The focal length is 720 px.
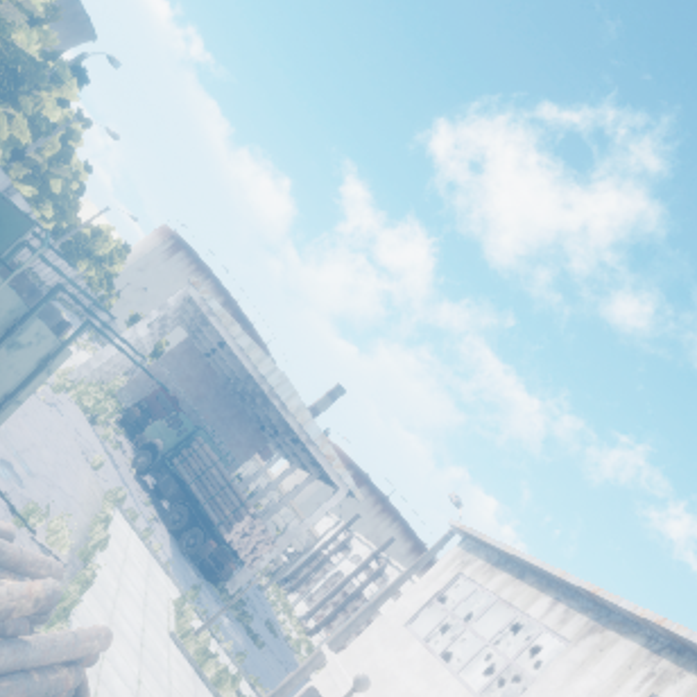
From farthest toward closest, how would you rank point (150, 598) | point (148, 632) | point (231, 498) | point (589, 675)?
point (231, 498), point (150, 598), point (148, 632), point (589, 675)

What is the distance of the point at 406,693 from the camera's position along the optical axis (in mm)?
18074

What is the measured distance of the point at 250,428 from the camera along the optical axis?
5816 cm

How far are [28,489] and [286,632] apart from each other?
147 ft

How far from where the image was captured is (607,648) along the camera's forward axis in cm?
1514

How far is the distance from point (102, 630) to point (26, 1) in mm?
13349

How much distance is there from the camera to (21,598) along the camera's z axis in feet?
24.5

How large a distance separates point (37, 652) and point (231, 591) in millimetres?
30176

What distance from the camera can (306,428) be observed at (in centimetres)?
3787

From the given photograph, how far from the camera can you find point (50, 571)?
10.9m

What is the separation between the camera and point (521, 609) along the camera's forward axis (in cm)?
1792

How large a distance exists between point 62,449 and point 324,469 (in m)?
17.8

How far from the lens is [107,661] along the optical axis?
13.4m

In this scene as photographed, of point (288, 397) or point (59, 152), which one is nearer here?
point (288, 397)

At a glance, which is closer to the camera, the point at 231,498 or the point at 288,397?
the point at 231,498

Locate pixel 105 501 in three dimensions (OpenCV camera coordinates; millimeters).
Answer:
(-7796, 4708, 22907)

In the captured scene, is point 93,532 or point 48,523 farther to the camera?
point 93,532

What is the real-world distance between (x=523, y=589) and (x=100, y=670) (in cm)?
1011

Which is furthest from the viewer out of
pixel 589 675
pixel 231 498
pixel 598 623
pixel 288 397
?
pixel 288 397

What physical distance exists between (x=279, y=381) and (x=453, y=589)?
56.8 ft

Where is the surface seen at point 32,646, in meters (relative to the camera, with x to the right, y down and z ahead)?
(-3.49, 3.20, 8.03)

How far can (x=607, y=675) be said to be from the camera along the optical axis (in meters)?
14.6

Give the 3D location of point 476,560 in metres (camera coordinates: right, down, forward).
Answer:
(3.28, 5.56, 21.23)
